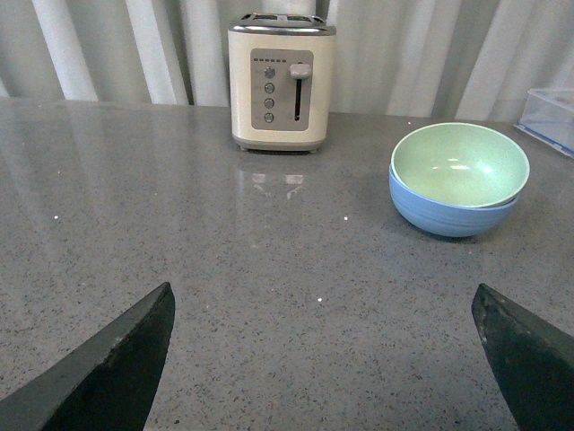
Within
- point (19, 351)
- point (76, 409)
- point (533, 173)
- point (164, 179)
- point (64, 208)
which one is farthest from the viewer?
point (533, 173)

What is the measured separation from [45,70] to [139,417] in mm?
929

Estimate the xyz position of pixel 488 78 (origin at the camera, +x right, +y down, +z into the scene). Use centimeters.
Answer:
(41.4, -29.1, 72.7)

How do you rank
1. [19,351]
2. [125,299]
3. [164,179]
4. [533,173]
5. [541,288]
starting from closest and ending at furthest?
[19,351], [125,299], [541,288], [164,179], [533,173]

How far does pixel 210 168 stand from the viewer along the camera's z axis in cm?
52.8

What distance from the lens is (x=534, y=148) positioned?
0.659 meters

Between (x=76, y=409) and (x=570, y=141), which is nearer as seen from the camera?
(x=76, y=409)

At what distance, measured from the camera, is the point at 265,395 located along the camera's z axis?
0.238 metres

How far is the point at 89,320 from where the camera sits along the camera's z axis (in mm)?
285

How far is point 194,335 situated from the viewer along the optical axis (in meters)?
0.276

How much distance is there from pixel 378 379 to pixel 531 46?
762mm

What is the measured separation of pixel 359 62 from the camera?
724mm

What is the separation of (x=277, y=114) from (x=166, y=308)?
1.539 feet

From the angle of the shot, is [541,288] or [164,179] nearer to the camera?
[541,288]

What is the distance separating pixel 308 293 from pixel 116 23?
2.325ft

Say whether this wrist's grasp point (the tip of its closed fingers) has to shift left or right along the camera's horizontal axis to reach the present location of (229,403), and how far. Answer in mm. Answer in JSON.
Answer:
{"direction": "left", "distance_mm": 46}

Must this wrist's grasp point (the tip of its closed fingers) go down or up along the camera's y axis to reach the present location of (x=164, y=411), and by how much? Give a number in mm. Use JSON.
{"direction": "down", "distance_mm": 100}

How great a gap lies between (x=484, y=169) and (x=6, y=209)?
562mm

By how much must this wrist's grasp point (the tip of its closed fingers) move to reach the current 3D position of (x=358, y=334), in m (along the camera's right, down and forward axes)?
(0.048, 0.069, 0.181)

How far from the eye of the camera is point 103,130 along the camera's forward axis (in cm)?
64.4

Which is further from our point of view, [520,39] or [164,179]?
[520,39]

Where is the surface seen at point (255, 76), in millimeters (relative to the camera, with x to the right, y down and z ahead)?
(-44, -200, 497)

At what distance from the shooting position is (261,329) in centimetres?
28.3

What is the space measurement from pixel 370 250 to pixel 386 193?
0.135m

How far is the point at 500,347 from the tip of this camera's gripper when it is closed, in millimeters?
48

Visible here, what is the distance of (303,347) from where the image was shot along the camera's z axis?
0.890 feet

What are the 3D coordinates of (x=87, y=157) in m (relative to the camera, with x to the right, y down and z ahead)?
(-0.305, -0.097, 0.544)
